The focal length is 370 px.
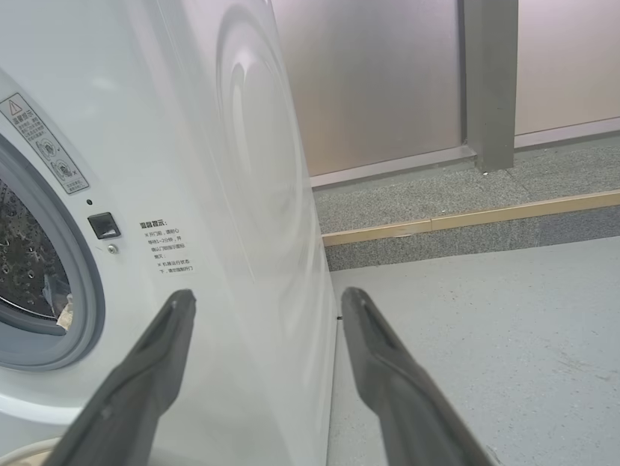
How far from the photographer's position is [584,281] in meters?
0.81

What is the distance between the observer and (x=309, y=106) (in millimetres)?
1132

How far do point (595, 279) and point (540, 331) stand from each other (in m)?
0.21

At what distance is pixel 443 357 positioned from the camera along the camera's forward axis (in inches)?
27.88

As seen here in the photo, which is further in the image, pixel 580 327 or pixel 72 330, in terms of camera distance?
pixel 580 327

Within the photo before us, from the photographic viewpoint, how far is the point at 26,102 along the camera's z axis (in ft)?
0.81

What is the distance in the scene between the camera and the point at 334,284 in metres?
0.94

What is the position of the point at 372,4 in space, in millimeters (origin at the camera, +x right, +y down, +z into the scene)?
(162, -604, 1002)

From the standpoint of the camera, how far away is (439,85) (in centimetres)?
109.9

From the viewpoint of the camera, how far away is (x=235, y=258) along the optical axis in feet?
1.03

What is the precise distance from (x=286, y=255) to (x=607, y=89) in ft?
3.65

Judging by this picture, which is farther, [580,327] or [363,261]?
[363,261]

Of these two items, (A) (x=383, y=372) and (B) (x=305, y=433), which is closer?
(A) (x=383, y=372)

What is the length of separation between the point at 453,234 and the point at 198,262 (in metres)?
0.80

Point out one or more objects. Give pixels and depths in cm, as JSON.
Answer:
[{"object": "frosted wall panel", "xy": [390, 67], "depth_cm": 107.7}, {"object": "wooden strip", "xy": [541, 205], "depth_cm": 90.4}]

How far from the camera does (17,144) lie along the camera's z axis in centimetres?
26.9

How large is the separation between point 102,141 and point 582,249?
3.327ft

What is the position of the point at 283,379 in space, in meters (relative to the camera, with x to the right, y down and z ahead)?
(-0.029, 0.162, 0.400)
